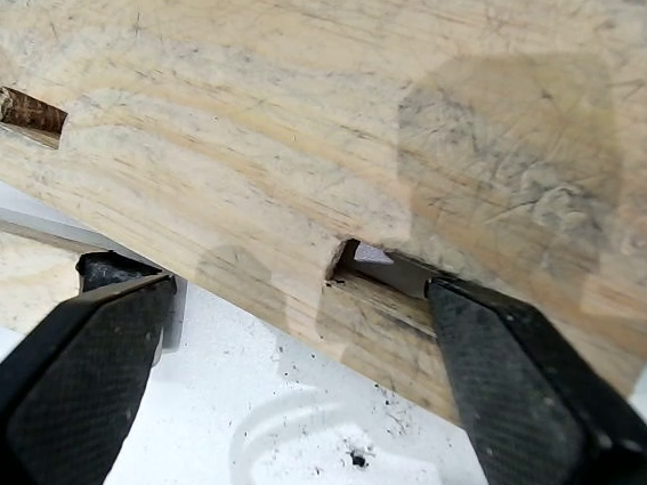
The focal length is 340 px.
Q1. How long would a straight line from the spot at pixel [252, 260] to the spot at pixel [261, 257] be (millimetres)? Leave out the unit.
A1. 3

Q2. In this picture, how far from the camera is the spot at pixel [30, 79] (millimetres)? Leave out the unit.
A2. 123

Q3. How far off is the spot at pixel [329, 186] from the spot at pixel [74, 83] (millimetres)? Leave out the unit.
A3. 96

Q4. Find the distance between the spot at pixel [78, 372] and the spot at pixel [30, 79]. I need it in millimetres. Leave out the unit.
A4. 120

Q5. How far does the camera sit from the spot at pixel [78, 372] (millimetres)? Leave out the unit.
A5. 58

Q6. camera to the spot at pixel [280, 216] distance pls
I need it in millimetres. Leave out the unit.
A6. 101

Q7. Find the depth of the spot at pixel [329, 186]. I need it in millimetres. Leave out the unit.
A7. 98

